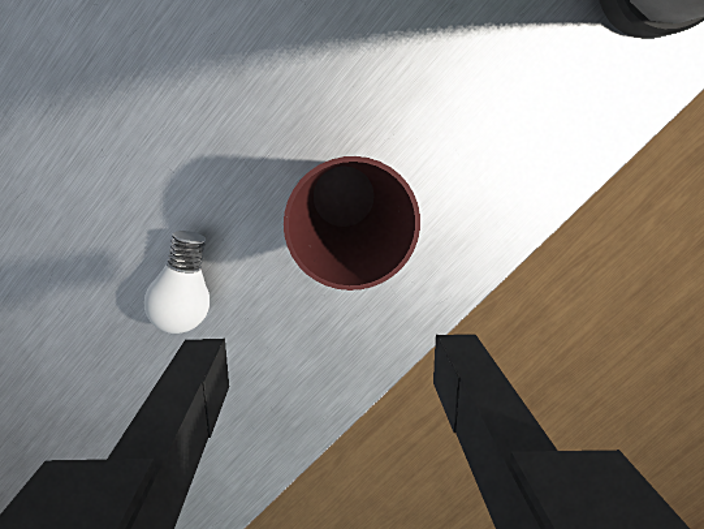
The bulb at <180, 287> appears at a camera distance of 32.3cm.
The camera depth at the spot at <644, 424> is 136.6cm.
The 3D distance between the cup at <352, 223> and the spot at <332, 86> comes to 10.7cm.
Taking depth into account, the spot at <678, 190> and the bulb at <180, 287> are 128.4cm apart.
The spot at <500, 50> sits 32.6cm from the camera.
The distance between the lens and the cup at <352, 223> is 35.6cm.
The camera depth at the spot at <515, 90> is 33.6cm.
